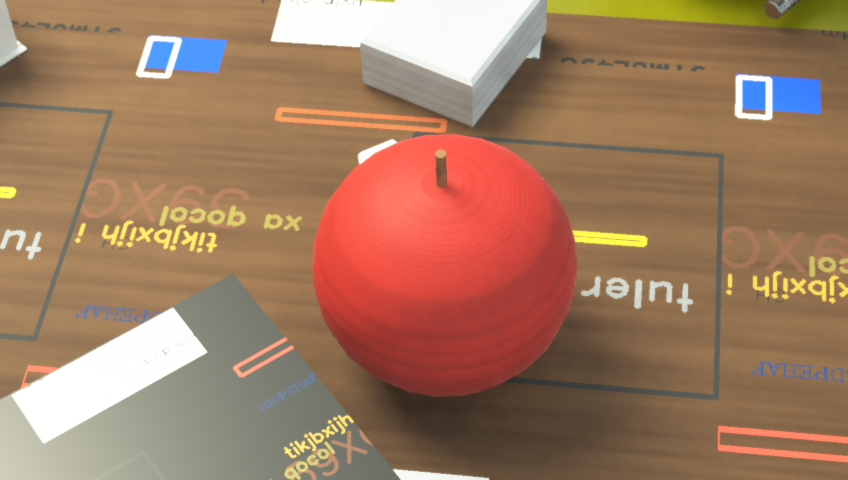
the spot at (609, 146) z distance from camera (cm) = 47
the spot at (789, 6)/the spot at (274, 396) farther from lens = spot at (789, 6)
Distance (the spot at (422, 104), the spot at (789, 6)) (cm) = 11
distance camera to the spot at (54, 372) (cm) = 39
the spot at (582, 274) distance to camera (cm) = 44
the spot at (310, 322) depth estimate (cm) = 43
